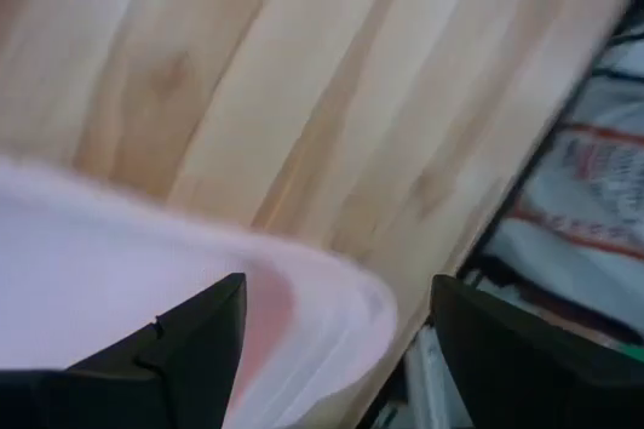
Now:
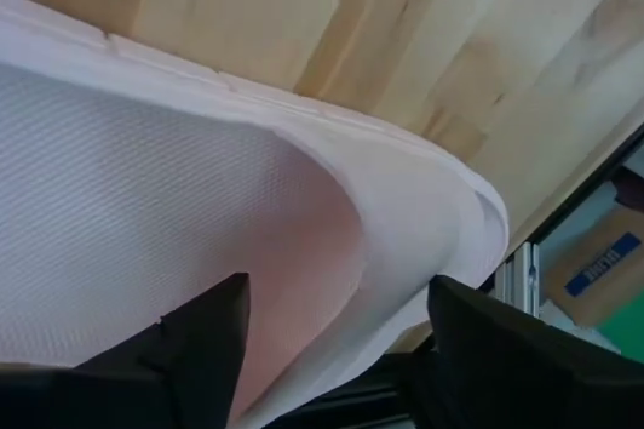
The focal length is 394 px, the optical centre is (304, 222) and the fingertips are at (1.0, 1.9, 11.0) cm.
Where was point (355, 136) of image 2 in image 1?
[293, 251]
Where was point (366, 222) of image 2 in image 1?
[297, 303]
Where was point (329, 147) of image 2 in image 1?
[280, 259]
